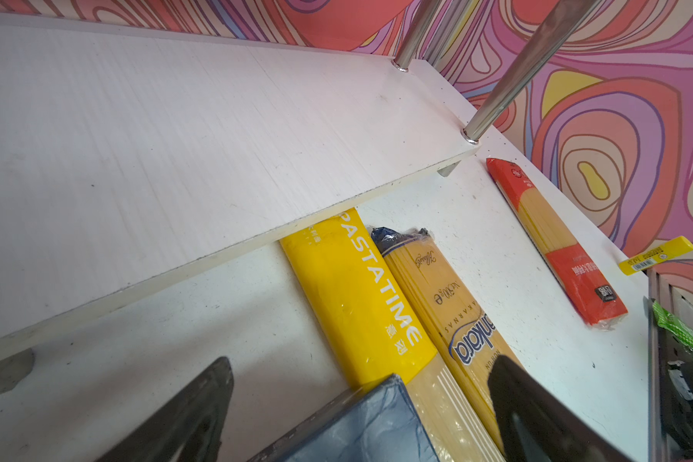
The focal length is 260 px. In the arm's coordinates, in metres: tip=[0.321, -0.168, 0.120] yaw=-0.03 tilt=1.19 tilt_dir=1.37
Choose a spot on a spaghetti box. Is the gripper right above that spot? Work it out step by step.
Spaghetti box: pixel (363, 427)
Where the gripper would land: (320, 397)
Error right in the picture ≈ 0.018 m
Error up in the picture ≈ -0.011 m
Picture right, in the arm's axes = (cos(yaw), sin(yaw)) = (cos(-0.03), sin(-0.03)) = (1.000, -0.030)
Picture up, in the arm's axes = (-sin(yaw), cos(yaw)) = (0.030, 1.000)
Move = error right * picture right + error up * picture up = 0.018 * (1.000, -0.030) + (-0.011) * (0.030, 1.000) = (0.018, -0.012) m
New position = tip + move = (0.321, -0.168) + (0.018, -0.012) = (0.339, -0.180) m
Length of the move = sqrt(0.018^2 + (-0.012)^2) = 0.022 m
Lined up (within 0.02 m)? 0.022 >= 0.02, so no
